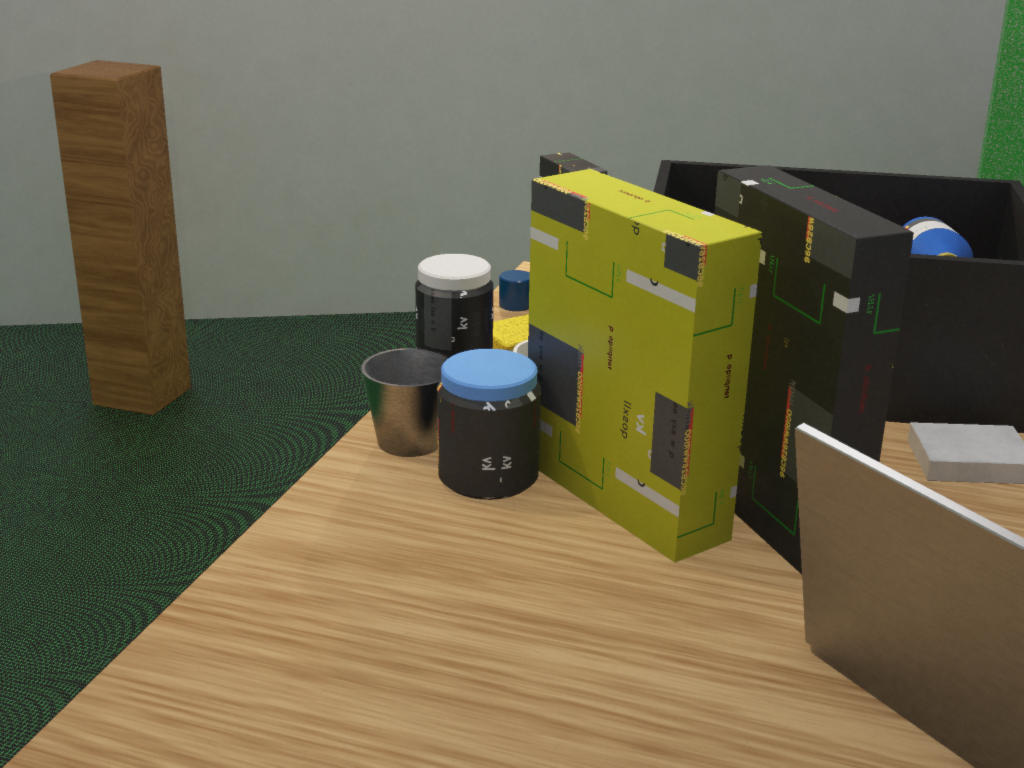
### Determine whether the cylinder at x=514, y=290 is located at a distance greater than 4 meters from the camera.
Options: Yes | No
No

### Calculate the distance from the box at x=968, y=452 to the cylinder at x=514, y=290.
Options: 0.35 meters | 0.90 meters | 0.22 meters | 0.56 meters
0.56 meters

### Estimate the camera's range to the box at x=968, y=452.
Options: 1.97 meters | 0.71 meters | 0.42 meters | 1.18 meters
1.18 meters

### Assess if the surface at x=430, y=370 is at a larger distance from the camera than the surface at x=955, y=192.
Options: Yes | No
No

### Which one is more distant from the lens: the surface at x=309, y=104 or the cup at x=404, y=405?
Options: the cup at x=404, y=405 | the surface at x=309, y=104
the surface at x=309, y=104

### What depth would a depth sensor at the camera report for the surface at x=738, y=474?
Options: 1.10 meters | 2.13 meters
1.10 meters

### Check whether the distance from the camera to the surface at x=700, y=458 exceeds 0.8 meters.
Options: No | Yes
Yes

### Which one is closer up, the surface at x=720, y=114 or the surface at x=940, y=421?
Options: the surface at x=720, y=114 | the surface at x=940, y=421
the surface at x=940, y=421

